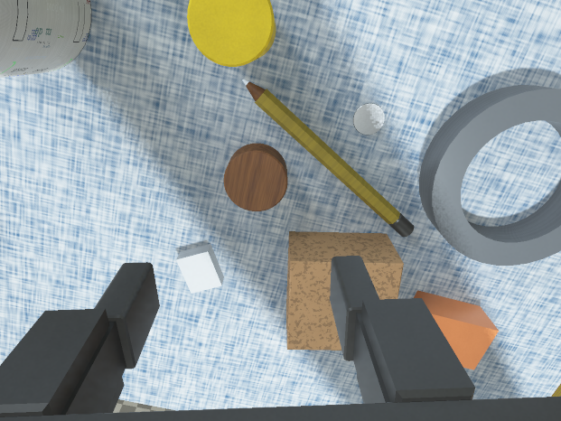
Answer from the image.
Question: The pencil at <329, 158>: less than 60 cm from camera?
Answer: Yes.

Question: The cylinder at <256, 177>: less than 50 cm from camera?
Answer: Yes.

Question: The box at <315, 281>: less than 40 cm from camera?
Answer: Yes.

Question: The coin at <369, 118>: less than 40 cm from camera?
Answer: Yes.

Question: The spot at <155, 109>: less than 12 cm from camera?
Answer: No.

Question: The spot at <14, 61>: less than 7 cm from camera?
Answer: No.

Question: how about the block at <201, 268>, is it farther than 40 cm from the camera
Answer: No.

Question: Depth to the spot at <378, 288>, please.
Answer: ~23.8 cm.

